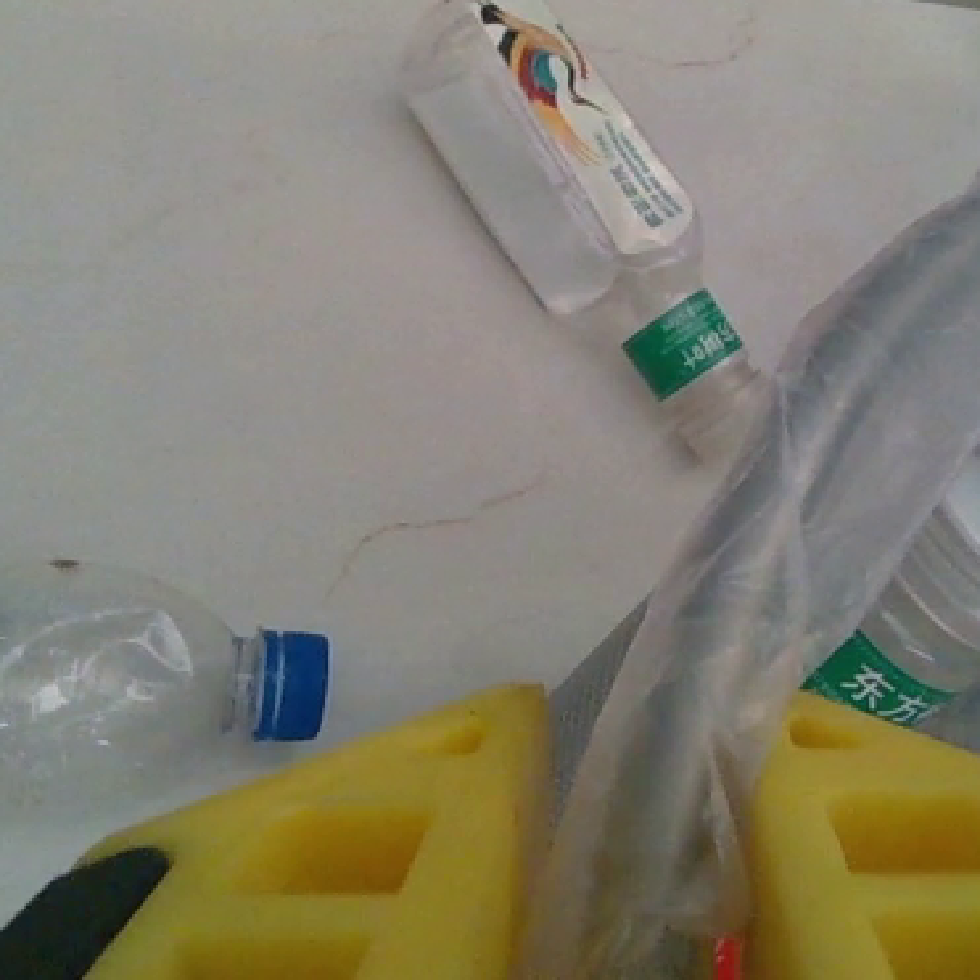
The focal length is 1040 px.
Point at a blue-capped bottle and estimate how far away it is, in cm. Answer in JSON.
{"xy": [35, 682], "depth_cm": 25.9}
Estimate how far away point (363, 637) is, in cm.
34.0
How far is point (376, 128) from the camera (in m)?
0.435
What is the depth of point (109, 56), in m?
0.402
